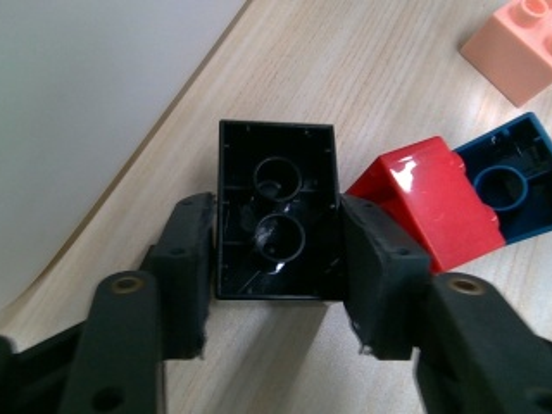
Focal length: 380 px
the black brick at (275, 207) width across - 3 centimeters
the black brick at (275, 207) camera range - 9 centimeters
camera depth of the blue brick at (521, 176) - 10 centimeters
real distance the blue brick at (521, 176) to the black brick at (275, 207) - 7 centimeters
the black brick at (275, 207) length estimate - 4 centimeters
